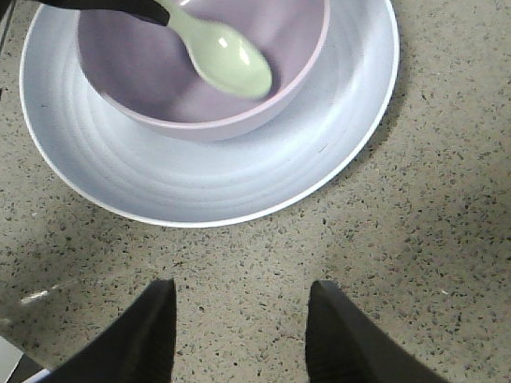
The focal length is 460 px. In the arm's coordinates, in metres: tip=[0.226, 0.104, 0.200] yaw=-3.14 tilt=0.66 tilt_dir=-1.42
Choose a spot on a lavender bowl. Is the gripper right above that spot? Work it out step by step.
Lavender bowl: at (136, 63)
Where the gripper would land: (266, 323)
Error right in the picture ≈ -0.077 m
Error up in the picture ≈ 0.146 m
Picture right, in the arm's axes = (cos(yaw), sin(yaw)) = (cos(-3.14), sin(-3.14)) = (-1.000, -0.002)
Picture up, in the arm's axes = (-sin(yaw), cos(yaw)) = (0.002, -1.000)
Move = error right * picture right + error up * picture up = -0.077 * (-1.000, -0.002) + 0.146 * (0.002, -1.000) = (0.077, -0.146) m
Target = tip + move = (0.226, 0.104) + (0.077, -0.146) = (0.303, -0.042) m
Length of the move = sqrt(0.077^2 + (-0.146)^2) = 0.165 m
Lined up (within 0.02 m)? 0.165 >= 0.02, so no
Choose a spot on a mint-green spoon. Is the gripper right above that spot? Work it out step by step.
Mint-green spoon: at (225, 58)
Where the gripper would land: (266, 323)
Error right in the picture ≈ -0.025 m
Error up in the picture ≈ 0.150 m
Picture right, in the arm's axes = (cos(yaw), sin(yaw)) = (cos(-3.14), sin(-3.14)) = (-1.000, -0.002)
Picture up, in the arm's axes = (-sin(yaw), cos(yaw)) = (0.002, -1.000)
Move = error right * picture right + error up * picture up = -0.025 * (-1.000, -0.002) + 0.150 * (0.002, -1.000) = (0.025, -0.150) m
Target = tip + move = (0.226, 0.104) + (0.025, -0.150) = (0.251, -0.046) m
Length of the move = sqrt(0.025^2 + (-0.150)^2) = 0.152 m
Lined up (within 0.02 m)? 0.152 >= 0.02, so no
